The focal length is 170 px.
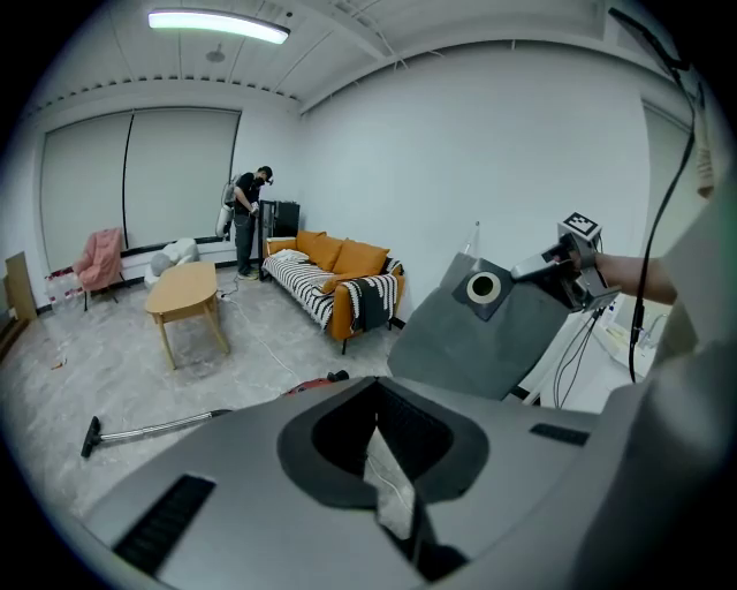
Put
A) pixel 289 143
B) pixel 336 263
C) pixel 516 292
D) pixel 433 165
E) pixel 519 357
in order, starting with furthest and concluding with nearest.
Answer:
pixel 289 143, pixel 336 263, pixel 433 165, pixel 516 292, pixel 519 357

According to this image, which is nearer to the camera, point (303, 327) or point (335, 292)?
point (335, 292)

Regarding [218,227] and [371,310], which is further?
[218,227]

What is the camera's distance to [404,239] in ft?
4.803

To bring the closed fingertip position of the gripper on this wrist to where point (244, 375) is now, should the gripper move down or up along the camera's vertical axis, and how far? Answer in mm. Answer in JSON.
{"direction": "down", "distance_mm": 460}

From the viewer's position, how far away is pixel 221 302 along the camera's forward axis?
152.3 centimetres

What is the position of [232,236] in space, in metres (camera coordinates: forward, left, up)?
(2.392, 2.361, 0.971)

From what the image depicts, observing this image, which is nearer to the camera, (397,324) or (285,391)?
(285,391)

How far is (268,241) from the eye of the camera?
190.5 cm

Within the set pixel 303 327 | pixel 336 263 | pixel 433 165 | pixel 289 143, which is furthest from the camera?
pixel 289 143

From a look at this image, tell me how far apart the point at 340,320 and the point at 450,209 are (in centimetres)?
112.7

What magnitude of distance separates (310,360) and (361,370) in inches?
14.38

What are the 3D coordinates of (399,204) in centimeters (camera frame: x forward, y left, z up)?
(142.7, -23.4, 79.3)

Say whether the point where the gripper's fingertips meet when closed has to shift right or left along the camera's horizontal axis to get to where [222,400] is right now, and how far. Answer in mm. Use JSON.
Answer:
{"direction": "left", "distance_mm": 847}

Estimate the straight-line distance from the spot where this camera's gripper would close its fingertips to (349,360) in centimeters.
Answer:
121.0

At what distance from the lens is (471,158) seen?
0.952 metres

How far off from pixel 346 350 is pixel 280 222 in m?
2.051

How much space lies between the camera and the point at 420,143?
1151mm

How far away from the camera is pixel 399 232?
148.7 cm

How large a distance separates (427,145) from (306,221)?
2.018m

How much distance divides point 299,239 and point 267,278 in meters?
0.727

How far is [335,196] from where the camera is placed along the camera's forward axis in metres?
1.956

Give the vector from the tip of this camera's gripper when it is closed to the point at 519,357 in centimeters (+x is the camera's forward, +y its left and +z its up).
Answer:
(8.7, -20.3, -3.8)

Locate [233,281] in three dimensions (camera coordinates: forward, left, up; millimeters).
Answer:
(1990, 1882, 171)

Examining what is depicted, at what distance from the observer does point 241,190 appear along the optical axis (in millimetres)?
1623

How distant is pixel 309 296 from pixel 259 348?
54.6 centimetres

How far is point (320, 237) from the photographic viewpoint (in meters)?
1.951
